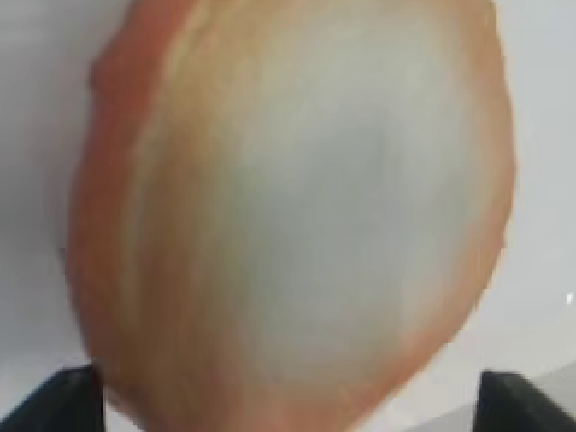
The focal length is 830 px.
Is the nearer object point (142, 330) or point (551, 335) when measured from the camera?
point (142, 330)

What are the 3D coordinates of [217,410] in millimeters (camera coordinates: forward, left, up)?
(133, 11, -31)

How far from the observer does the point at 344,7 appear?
126 millimetres

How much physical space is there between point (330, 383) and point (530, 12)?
92 millimetres

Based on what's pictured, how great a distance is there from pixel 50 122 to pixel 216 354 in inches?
1.87

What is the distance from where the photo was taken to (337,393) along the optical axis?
0.477 feet

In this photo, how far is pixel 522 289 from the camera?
0.21 metres

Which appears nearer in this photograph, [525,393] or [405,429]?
[525,393]

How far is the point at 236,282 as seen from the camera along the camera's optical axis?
0.13 m

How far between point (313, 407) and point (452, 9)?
0.07m

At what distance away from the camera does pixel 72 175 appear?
144 mm

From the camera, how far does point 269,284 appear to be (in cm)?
13.1

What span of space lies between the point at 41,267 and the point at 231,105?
5.1cm

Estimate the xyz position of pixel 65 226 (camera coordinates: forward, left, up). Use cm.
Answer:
(14.7, 3.9, -0.2)

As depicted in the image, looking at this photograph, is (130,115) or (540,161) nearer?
(130,115)

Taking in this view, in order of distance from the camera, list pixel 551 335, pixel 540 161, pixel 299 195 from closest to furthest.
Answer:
pixel 299 195 → pixel 540 161 → pixel 551 335

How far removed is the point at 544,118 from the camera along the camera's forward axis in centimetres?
19.4

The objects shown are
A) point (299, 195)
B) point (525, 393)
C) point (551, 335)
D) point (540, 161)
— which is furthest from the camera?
point (551, 335)

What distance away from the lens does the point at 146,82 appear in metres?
0.12

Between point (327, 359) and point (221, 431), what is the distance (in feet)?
0.07

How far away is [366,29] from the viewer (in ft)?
0.42

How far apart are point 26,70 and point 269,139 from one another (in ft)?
0.14

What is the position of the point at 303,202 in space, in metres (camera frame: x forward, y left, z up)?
(0.131, -0.002, 0.002)
